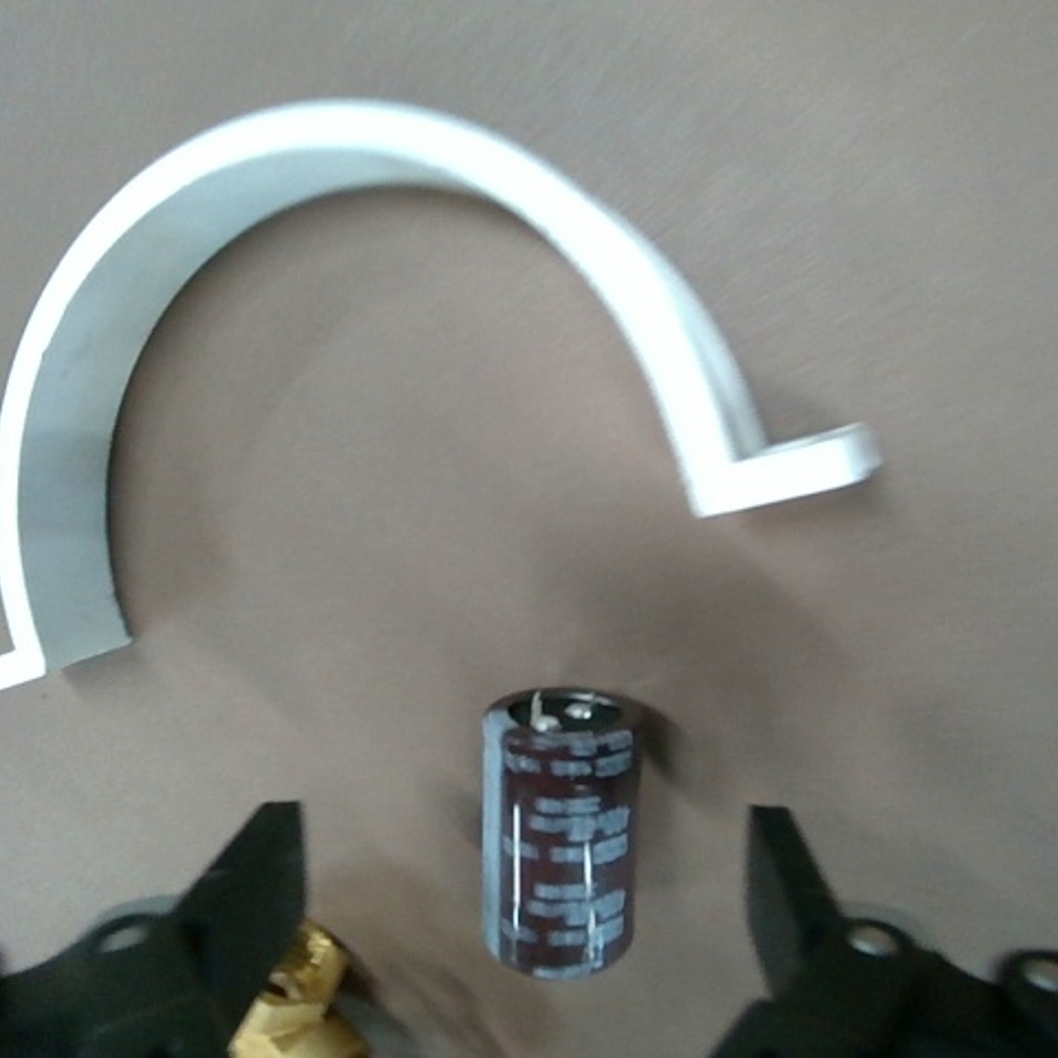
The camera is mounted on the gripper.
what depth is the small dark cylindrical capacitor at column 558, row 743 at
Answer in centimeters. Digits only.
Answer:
15.1
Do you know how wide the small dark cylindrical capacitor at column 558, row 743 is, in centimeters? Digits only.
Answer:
2.8
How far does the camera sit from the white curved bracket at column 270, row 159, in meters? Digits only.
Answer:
0.158
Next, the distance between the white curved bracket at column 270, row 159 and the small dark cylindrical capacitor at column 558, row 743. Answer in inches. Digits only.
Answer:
4.7
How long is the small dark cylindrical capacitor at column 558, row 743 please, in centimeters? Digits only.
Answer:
5.2
